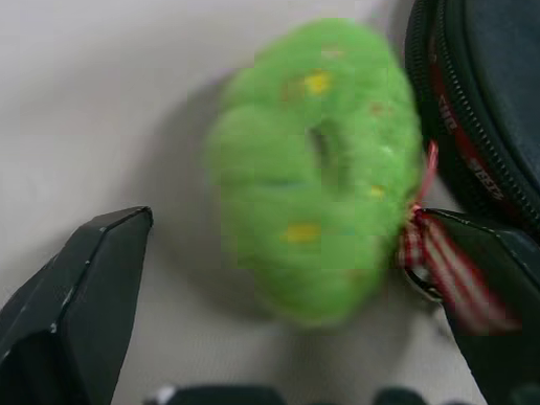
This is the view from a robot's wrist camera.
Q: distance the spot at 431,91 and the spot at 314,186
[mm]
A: 55 mm
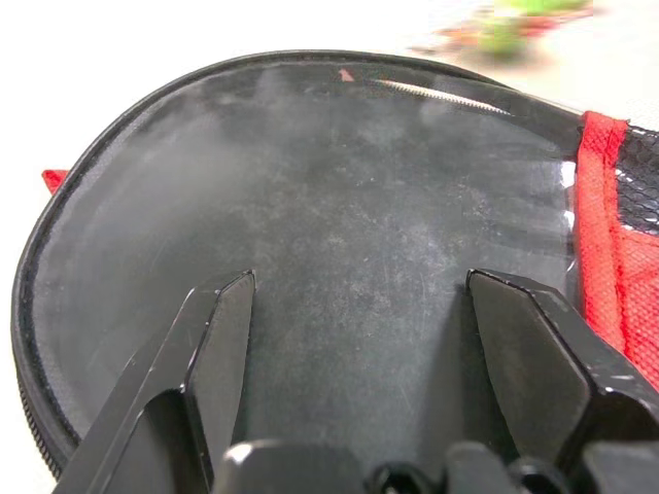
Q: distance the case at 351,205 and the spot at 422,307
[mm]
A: 42 mm
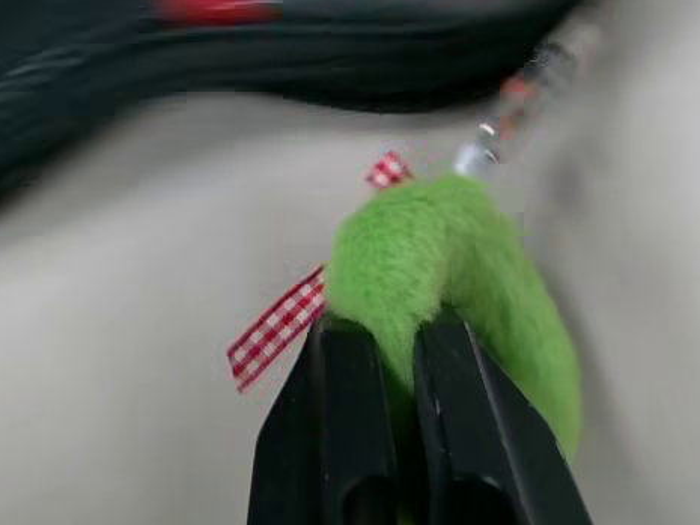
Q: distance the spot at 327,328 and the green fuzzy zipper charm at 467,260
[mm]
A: 27 mm
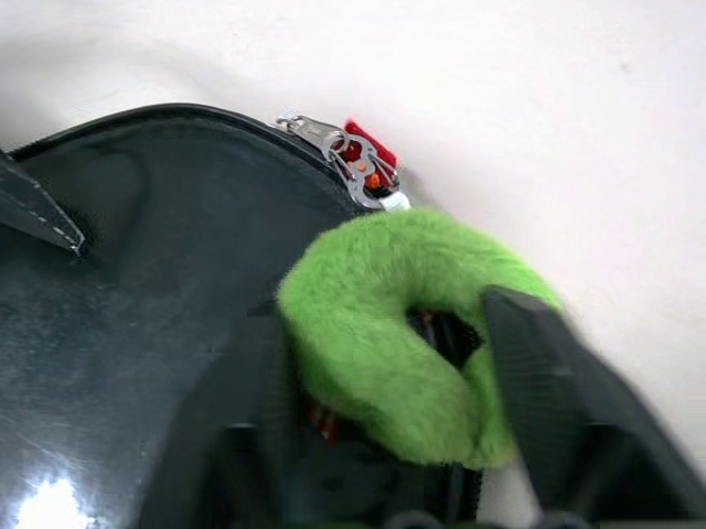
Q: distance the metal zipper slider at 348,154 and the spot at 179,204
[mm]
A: 53 mm
